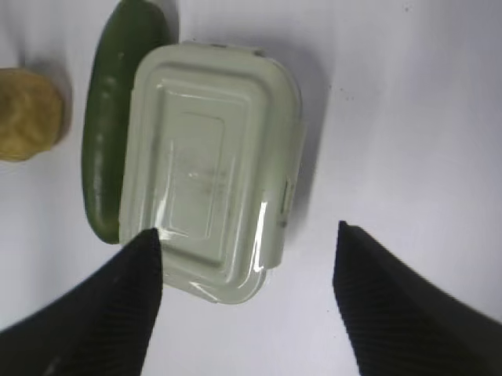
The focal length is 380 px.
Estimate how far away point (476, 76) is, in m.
0.21
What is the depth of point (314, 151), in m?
0.25
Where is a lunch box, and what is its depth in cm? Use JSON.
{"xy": [209, 168], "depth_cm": 21.7}
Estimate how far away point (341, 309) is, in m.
0.12
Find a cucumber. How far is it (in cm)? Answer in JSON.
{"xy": [113, 117], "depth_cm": 25.9}
